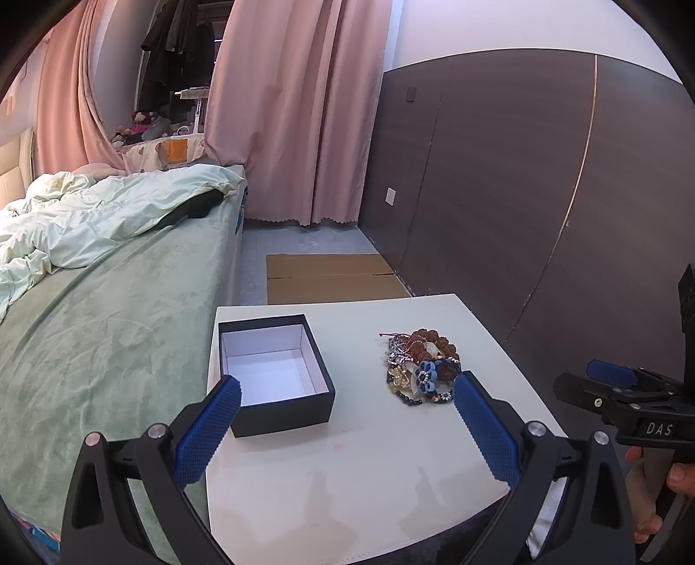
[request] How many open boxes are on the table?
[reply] There is one open box on the table.
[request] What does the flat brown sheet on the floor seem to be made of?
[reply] Cardboard
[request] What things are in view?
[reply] Open box, beaded bracelets, table, bed, curtains
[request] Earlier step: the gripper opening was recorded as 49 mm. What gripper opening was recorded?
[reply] The recorded gripper opening was 49 mm.
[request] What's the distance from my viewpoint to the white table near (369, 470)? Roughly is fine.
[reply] 23 cm
